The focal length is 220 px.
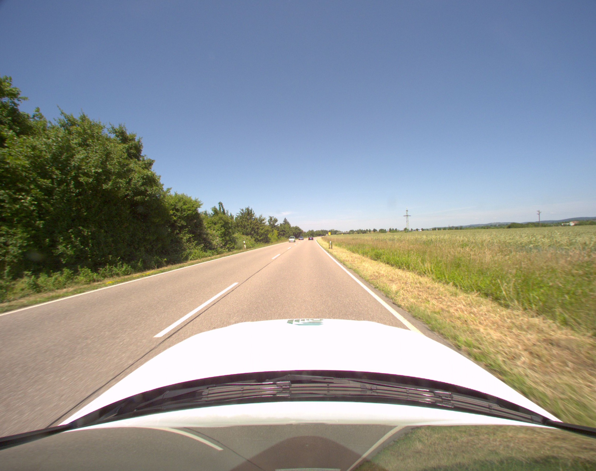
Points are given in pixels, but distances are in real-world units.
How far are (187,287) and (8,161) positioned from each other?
771 centimetres

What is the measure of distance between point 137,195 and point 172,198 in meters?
6.63

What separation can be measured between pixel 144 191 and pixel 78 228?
3.81m

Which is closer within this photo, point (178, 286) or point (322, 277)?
point (178, 286)

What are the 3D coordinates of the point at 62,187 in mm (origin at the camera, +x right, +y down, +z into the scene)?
(-9501, -1839, 8856)

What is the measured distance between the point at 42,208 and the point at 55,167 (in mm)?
1629

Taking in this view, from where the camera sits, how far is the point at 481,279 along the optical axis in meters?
5.64

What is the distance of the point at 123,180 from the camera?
36.7ft

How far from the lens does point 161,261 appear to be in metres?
13.1

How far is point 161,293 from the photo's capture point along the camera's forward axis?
246 inches

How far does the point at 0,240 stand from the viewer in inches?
287

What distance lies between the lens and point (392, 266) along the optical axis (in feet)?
34.4

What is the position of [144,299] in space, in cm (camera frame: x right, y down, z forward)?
(-395, 161, 557)

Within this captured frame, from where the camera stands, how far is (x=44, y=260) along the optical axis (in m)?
8.83

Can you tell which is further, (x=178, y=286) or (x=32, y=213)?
(x=32, y=213)

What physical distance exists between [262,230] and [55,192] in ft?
142

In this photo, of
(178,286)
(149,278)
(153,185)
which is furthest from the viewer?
(153,185)

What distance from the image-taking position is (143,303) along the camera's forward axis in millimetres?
5272

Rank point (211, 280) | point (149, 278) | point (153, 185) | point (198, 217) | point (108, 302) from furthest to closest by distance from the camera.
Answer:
point (198, 217) → point (153, 185) → point (149, 278) → point (211, 280) → point (108, 302)

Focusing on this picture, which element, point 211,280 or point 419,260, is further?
point 419,260

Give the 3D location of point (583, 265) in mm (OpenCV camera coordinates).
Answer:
(6216, 682, 4927)

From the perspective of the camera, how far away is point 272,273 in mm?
9231

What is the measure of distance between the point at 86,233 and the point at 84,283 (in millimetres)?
2152
